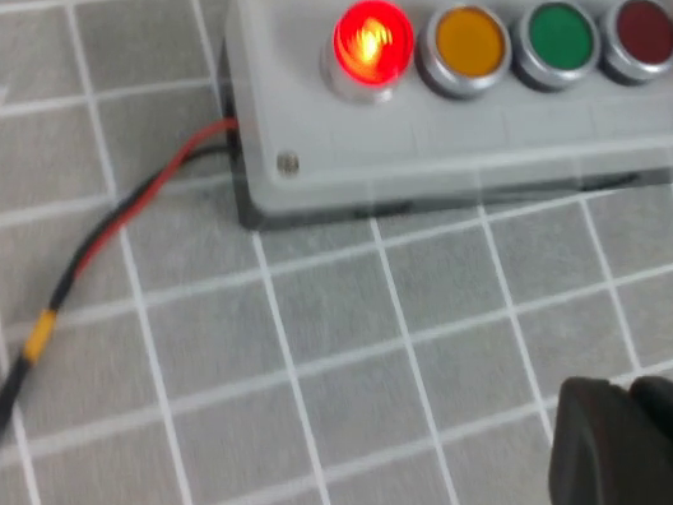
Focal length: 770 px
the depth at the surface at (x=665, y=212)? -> Close to 344 mm.
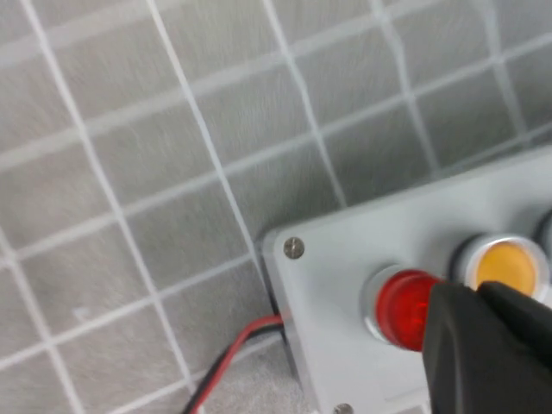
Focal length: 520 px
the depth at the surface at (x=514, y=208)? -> Close to 182 mm.
